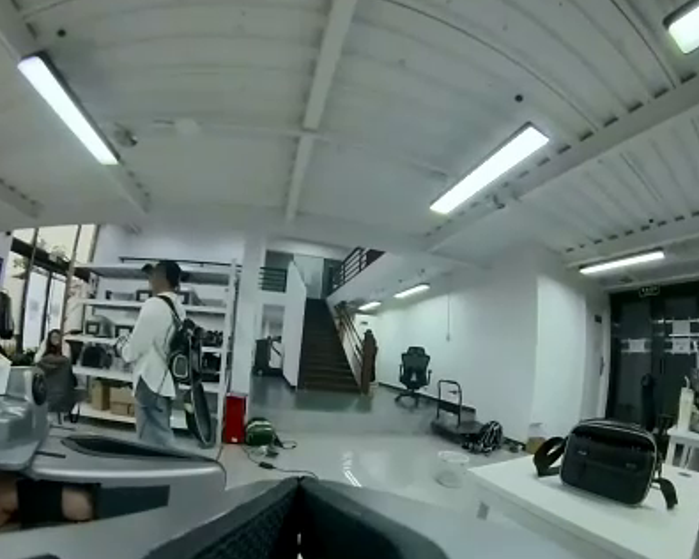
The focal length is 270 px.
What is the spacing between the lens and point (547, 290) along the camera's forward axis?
3468 millimetres

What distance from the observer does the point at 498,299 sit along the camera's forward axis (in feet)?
13.023

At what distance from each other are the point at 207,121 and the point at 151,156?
903mm

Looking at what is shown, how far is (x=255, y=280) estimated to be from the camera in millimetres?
3135

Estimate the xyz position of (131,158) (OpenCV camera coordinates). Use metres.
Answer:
(-2.102, -1.378, 2.173)

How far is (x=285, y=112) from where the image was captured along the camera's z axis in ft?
6.340

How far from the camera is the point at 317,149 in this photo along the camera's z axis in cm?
242.3

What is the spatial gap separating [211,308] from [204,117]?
1766 mm

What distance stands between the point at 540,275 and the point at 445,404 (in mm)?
2251

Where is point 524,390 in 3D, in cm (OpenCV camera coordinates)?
(241.3, 133.6, 313.5)

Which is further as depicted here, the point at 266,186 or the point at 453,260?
the point at 453,260

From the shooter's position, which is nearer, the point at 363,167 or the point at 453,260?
the point at 363,167

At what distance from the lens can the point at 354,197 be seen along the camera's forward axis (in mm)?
3165

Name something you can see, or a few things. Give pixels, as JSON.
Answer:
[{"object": "bag", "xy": [614, 462]}]

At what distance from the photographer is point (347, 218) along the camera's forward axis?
3.662m

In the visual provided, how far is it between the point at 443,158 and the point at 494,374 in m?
3.036

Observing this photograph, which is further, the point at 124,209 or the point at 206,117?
the point at 124,209

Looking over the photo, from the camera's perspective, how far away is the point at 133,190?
8.132 ft
